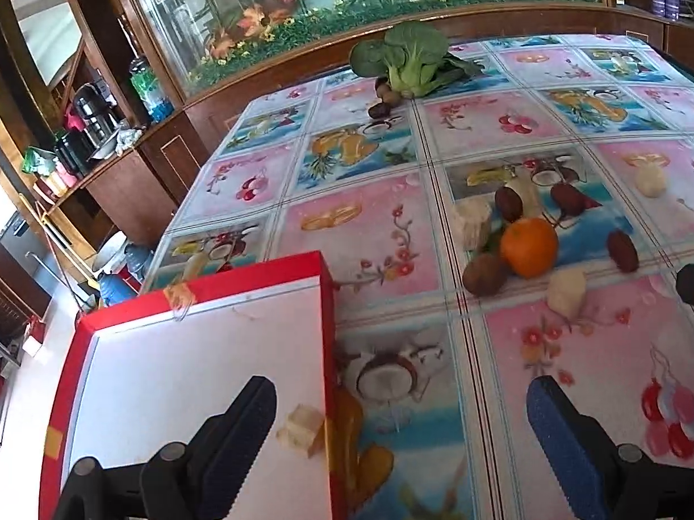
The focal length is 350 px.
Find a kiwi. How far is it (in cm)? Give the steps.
Location: (485, 274)
Edge pixels: (468, 292), (502, 258)
Span in the image = √((502 − 468)² + (292 − 258)²) = 48 px
Actual span ≈ 2.6 cm
Distance = focal length × actual span ÷ span in the image = 350 × 2.6 ÷ 48 = 19.0 cm
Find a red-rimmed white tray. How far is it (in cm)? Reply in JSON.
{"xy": [194, 368], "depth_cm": 19.4}
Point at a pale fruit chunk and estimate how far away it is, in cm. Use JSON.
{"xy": [302, 427], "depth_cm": 13.9}
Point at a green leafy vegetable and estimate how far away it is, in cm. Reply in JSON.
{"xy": [413, 55], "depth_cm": 33.9}
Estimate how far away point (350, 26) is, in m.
0.94
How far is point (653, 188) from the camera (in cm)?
20.7
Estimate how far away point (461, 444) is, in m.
0.14
